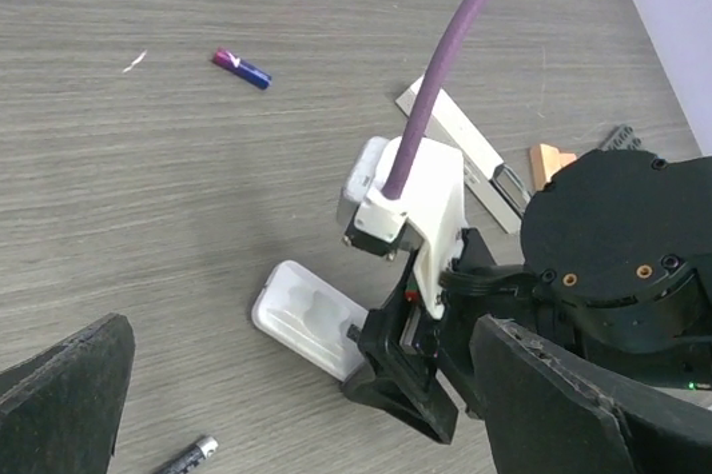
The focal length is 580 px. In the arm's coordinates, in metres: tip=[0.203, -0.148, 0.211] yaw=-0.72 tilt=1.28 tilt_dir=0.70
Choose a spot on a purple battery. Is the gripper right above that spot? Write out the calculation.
Purple battery: at (226, 60)
Where the gripper would land: (147, 409)
Error right in the image ≈ 0.026 m
Error up in the image ≈ 0.240 m
Image right, in the arm's axes = (cos(yaw), sin(yaw)) = (cos(-0.72), sin(-0.72)) = (0.752, -0.659)
Image up, in the arm's axes = (-sin(yaw), cos(yaw)) = (0.659, 0.752)
Move = error right · image right + error up · image up = 0.026 · (0.752, -0.659) + 0.240 · (0.659, 0.752) = (0.178, 0.163) m
Target = tip + move = (0.203, -0.148) + (0.178, 0.163) = (0.381, 0.015) m
Length of the move = √(0.178² + 0.163²) = 0.241 m
Lined up (within 0.02 m)? 0.241 ≥ 0.02, so no
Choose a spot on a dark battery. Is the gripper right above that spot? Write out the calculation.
Dark battery: at (203, 447)
Where the gripper would land: (147, 409)
Error right in the image ≈ 0.031 m
Error up in the image ≈ -0.020 m
Image right, in the arm's axes = (cos(yaw), sin(yaw)) = (cos(-0.72), sin(-0.72)) = (0.752, -0.659)
Image up, in the arm's axes = (-sin(yaw), cos(yaw)) = (0.659, 0.752)
Move = error right · image right + error up · image up = 0.031 · (0.752, -0.659) + (-0.020) · (0.659, 0.752) = (0.010, -0.035) m
Target = tip + move = (0.203, -0.148) + (0.010, -0.035) = (0.213, -0.183) m
Length of the move = √(0.010² + (-0.035)²) = 0.036 m
Lined up (within 0.02 m)? 0.036 ≥ 0.02, so no
